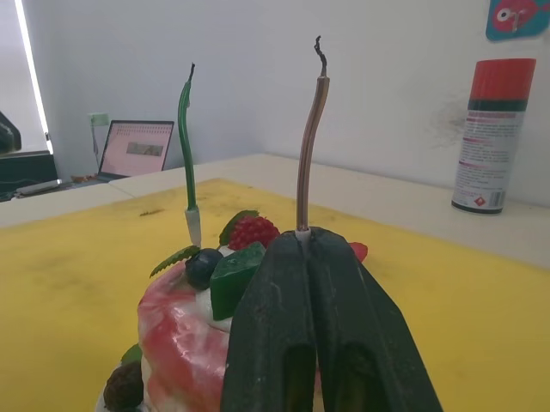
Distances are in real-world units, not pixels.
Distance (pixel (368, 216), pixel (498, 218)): 0.176 m.
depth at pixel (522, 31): 0.464 m.
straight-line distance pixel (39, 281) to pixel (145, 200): 0.222 m.
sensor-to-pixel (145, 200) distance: 0.483 m.
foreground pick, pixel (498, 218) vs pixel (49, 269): Pixel (49, 269).
